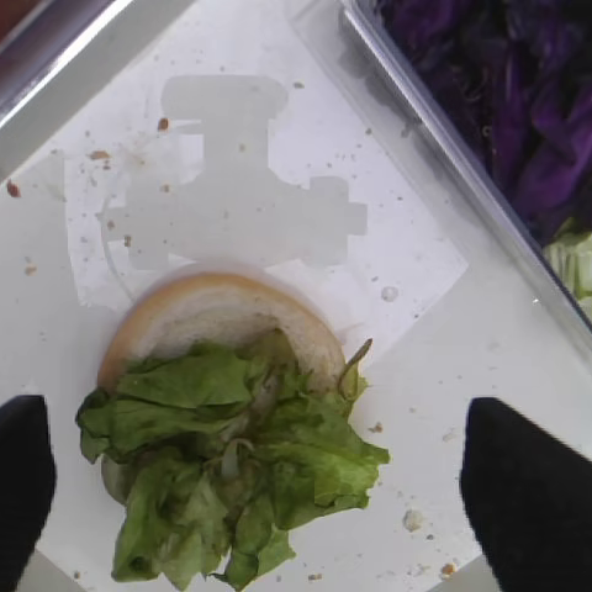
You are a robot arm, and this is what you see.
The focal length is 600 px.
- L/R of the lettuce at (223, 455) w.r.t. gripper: left
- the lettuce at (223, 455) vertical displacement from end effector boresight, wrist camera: down by 49 mm
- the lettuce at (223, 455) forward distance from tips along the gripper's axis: 59 mm
